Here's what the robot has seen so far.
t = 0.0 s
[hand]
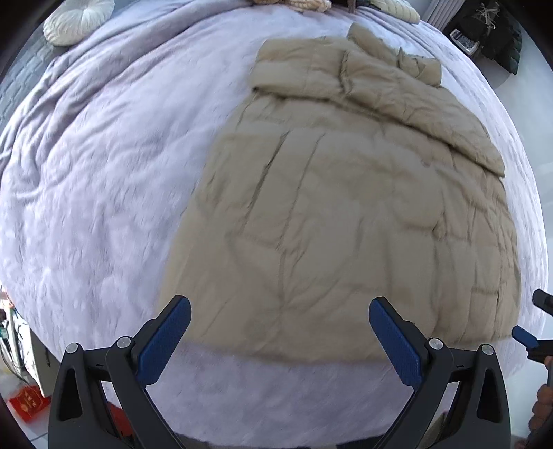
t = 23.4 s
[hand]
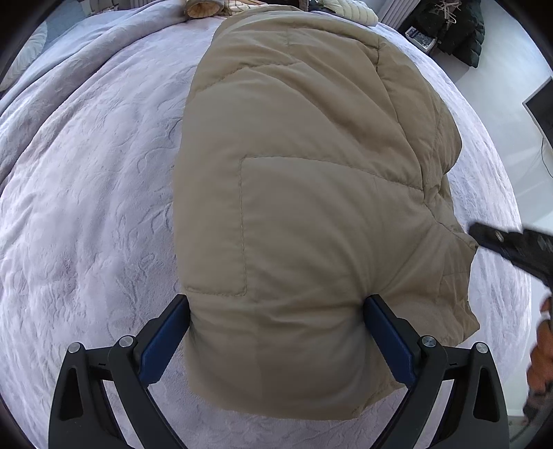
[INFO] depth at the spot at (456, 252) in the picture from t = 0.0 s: 191 millimeters.
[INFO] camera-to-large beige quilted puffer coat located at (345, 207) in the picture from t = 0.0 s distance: 196 millimeters.
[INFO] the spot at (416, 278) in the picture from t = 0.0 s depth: 178 millimeters.
